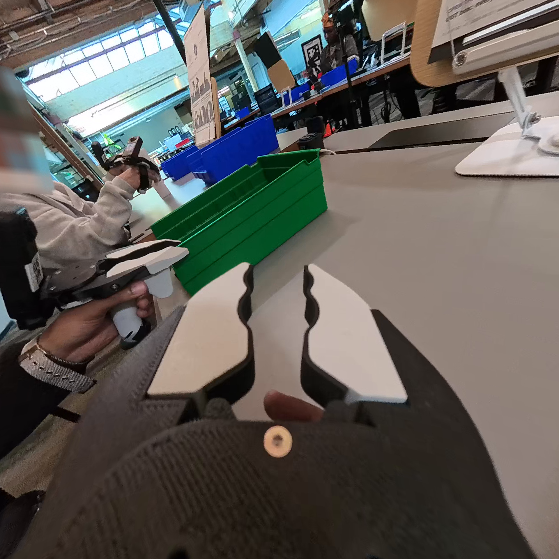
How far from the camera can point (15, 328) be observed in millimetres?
3053

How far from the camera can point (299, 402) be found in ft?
0.618

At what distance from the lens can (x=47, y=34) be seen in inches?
153.54

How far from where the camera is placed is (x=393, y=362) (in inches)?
2.88

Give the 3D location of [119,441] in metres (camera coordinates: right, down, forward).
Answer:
(-0.036, 0.037, 0.053)

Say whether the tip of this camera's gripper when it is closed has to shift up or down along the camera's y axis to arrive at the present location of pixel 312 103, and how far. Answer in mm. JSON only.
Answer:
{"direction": "up", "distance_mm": 1680}

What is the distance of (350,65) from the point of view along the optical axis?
2.264 m

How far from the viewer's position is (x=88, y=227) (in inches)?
28.43

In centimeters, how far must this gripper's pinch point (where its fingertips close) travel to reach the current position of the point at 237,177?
43.9

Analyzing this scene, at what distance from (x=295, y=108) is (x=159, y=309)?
2507 mm

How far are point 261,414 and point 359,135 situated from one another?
0.760 metres

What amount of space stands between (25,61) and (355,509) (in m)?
6.942

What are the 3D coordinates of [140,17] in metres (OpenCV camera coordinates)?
(-2.661, -5.019, 4.490)

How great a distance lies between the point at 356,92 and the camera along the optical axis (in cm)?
178.2

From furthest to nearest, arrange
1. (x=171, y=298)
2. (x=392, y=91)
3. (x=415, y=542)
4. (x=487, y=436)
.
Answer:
(x=392, y=91) → (x=171, y=298) → (x=487, y=436) → (x=415, y=542)

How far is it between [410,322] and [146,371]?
0.214 meters

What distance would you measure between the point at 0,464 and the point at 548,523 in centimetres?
230.1

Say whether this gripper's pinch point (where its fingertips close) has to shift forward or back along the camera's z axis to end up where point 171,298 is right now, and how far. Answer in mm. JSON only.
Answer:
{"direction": "forward", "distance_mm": 284}

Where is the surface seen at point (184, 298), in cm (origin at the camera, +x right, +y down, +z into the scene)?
(-16.6, 3.3, 41.0)

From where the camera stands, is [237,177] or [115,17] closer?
[237,177]

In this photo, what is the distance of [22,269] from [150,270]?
0.352 ft

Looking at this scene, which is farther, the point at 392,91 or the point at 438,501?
the point at 392,91

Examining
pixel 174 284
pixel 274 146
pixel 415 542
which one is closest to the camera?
pixel 415 542

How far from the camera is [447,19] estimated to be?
261 millimetres

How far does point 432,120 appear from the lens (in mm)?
544

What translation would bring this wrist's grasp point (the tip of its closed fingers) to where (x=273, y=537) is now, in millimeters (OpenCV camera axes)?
(-1, 49, -107)

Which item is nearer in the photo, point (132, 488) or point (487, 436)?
point (132, 488)
